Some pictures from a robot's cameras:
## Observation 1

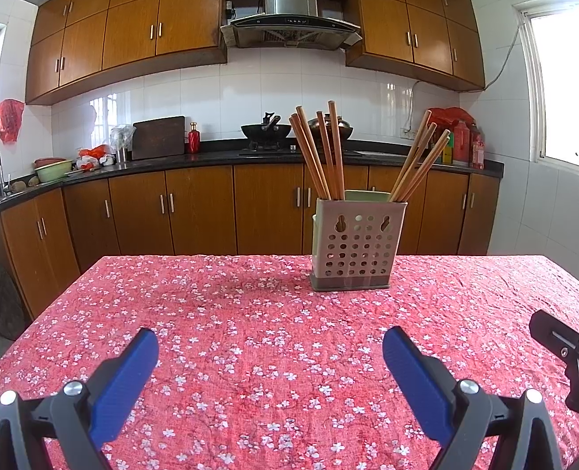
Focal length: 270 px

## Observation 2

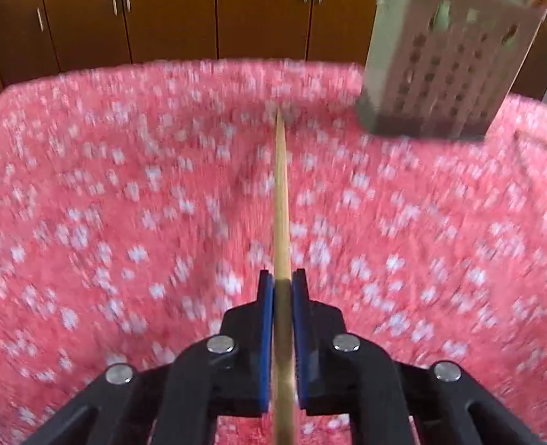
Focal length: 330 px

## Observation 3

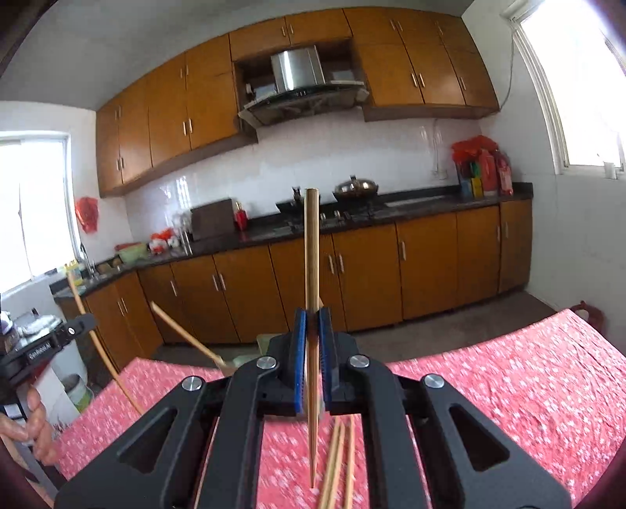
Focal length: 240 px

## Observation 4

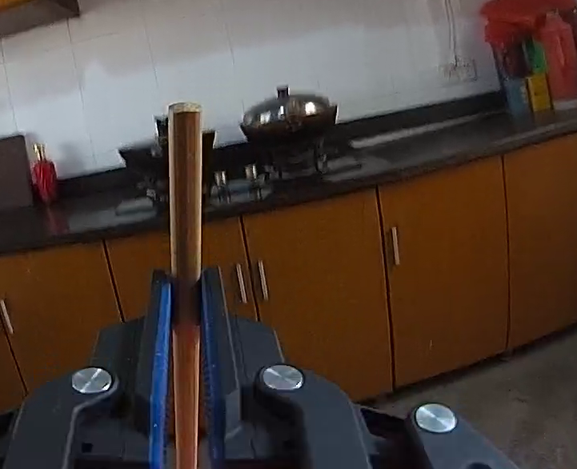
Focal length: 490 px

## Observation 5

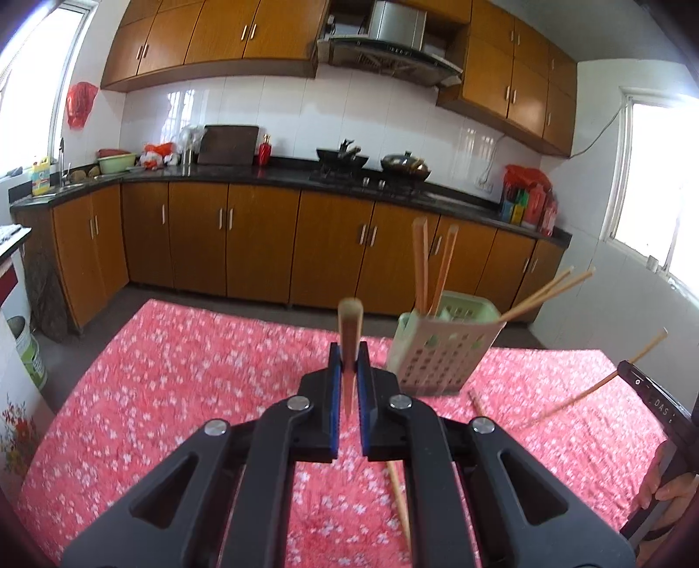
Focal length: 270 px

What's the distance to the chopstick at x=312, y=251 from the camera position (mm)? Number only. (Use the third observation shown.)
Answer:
111
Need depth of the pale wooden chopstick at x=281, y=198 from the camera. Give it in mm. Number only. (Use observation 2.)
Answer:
155
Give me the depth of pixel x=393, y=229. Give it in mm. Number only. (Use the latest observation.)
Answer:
1386
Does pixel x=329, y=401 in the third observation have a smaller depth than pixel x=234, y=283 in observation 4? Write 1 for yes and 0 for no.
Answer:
1
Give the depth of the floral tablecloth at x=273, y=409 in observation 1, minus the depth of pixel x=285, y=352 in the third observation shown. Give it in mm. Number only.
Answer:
118
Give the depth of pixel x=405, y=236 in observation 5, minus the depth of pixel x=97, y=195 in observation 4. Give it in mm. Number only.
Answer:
-234
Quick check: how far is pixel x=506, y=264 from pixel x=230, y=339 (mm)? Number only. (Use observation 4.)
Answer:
1516
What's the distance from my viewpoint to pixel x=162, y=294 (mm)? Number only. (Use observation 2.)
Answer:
160
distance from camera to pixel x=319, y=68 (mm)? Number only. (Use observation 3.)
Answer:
1330
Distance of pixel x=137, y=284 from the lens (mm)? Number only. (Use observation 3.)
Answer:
1510
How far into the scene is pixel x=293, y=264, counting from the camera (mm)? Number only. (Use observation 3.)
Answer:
1419
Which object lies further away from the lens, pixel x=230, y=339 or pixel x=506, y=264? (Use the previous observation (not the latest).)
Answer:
pixel x=506, y=264
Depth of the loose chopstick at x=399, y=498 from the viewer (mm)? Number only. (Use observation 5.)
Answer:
212
